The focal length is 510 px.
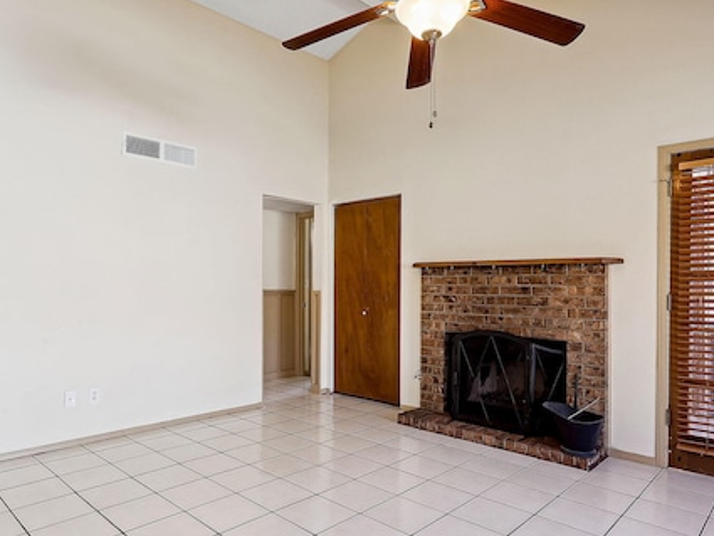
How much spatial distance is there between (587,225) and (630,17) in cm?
143

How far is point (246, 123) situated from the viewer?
4844mm

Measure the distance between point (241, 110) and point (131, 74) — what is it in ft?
3.49

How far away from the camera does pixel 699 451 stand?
341cm

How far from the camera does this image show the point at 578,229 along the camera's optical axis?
393 cm

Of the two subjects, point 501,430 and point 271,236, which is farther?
point 271,236

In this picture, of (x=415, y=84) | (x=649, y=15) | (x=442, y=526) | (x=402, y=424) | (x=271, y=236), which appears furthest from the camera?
(x=271, y=236)

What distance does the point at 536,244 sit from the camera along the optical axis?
13.5ft

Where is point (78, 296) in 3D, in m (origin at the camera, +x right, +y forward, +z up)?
(-2.08, 3.64, -0.22)

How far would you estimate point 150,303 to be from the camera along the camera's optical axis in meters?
4.07

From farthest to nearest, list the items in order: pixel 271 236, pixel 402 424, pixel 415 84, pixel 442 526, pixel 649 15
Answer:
pixel 271 236 → pixel 402 424 → pixel 649 15 → pixel 415 84 → pixel 442 526

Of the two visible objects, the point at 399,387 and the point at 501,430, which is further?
the point at 399,387

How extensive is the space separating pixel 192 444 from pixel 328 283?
7.94 ft

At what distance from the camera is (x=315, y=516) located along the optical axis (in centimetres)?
259

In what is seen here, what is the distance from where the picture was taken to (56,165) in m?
3.55

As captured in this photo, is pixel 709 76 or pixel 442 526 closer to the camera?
pixel 442 526

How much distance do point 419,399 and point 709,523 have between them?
2.41 m

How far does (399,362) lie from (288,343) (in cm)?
200

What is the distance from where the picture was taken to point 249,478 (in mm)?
3094

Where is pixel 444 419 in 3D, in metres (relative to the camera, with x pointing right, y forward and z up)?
(0.73, 4.33, -1.29)

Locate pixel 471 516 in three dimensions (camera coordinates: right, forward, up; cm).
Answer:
(60, 268, -132)

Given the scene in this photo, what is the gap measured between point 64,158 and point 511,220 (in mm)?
3470

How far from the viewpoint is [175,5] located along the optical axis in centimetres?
430
